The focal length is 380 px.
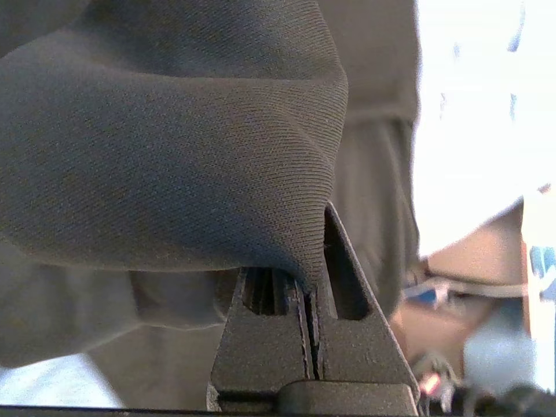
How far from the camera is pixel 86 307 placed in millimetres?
257

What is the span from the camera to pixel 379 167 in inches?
18.04

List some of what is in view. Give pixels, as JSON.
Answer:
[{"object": "soft black zip-front hoodie", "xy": [149, 174]}]

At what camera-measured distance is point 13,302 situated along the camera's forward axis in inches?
9.82

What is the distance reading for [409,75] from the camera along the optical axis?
462mm

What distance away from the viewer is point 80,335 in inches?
10.29

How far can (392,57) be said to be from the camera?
1.466 ft

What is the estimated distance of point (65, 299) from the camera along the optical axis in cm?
25.7
